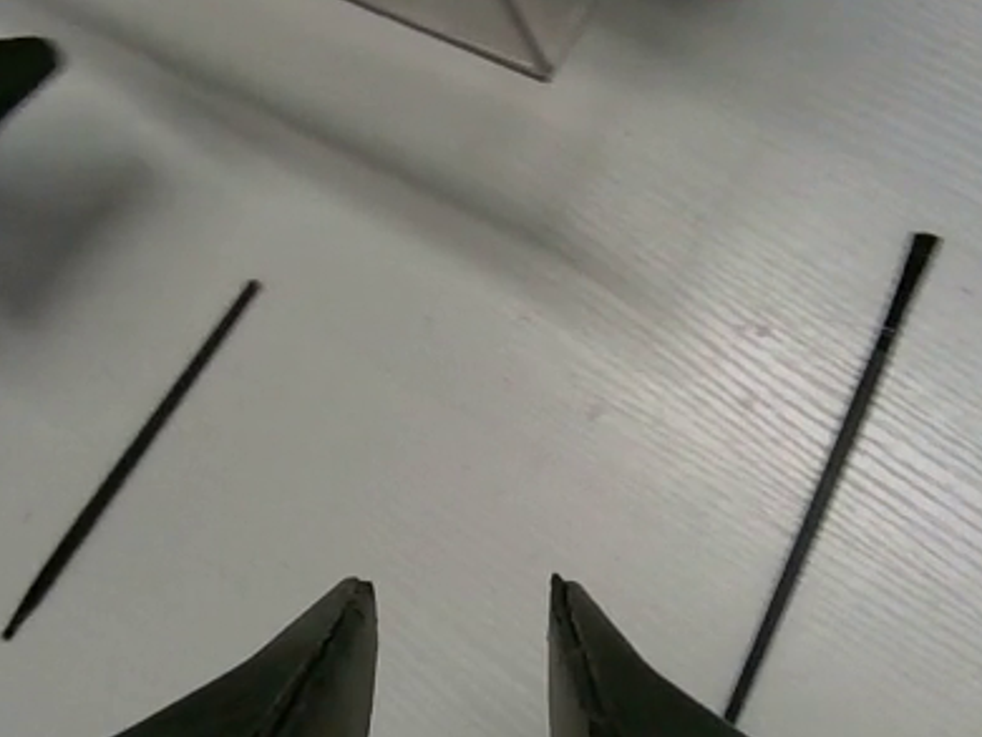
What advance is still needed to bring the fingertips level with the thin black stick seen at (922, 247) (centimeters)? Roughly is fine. Around 16 centimeters to go.
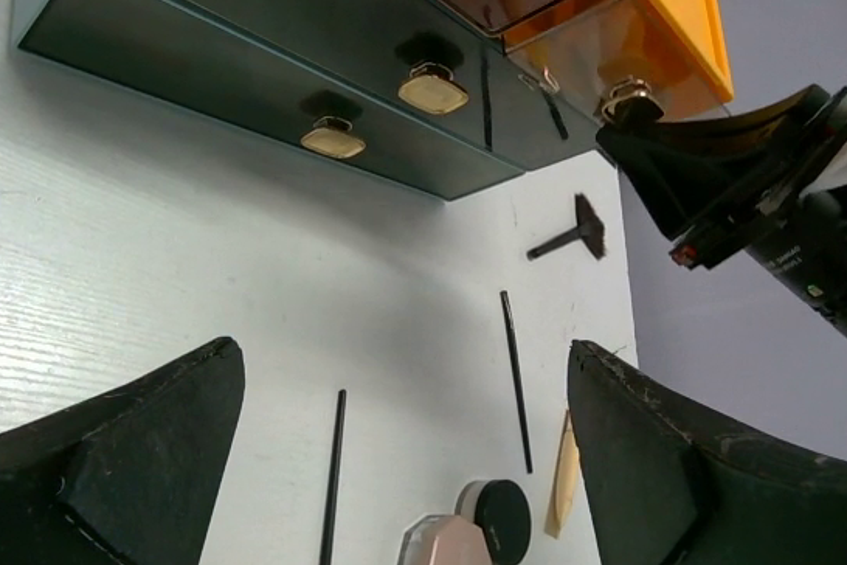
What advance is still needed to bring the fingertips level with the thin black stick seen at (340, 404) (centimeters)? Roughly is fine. Around 10 centimeters to go.
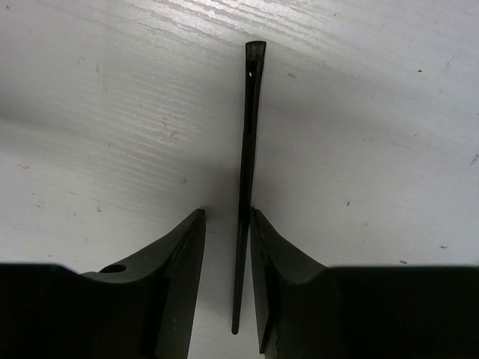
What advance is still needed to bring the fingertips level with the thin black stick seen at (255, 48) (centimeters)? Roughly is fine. Around 3 centimeters to go.
